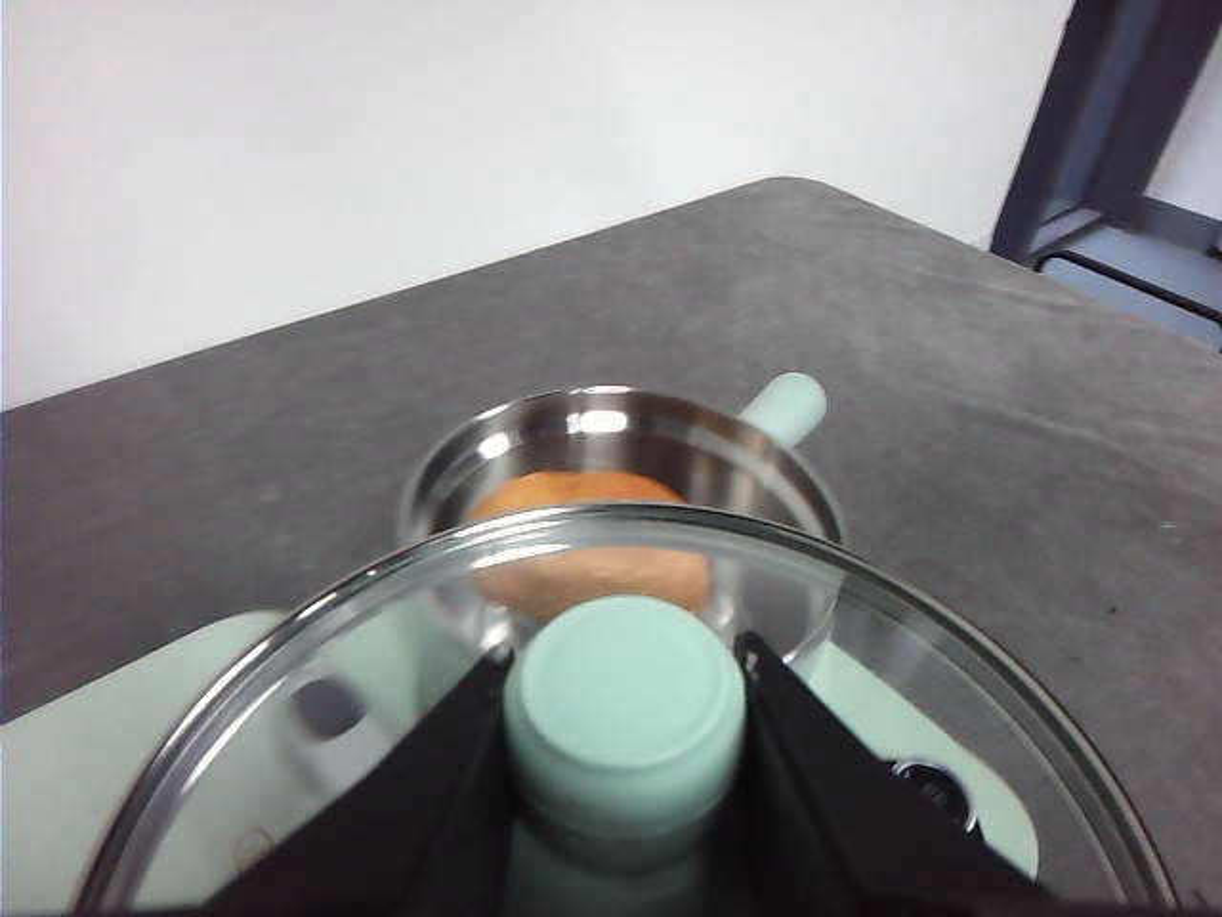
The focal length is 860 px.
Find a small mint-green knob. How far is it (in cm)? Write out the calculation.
Pixel: (625, 705)
Endpoints: (625, 597), (625, 866)
Size in the image = 866 - 597 = 269 px
Physical size ≈ 2.9 cm
Distance = focal length × physical size / size in the image = 860 × 2.9 / 269 = 9.3 cm
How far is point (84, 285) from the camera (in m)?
0.539
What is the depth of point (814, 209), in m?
0.902
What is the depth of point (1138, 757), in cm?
41.5
